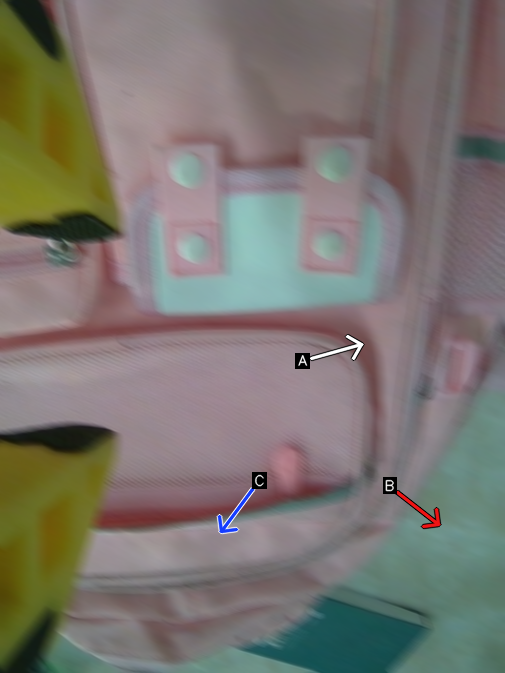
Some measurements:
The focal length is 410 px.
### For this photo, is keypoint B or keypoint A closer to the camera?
keypoint A

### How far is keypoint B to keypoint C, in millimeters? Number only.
199

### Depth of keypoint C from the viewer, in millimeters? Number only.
230

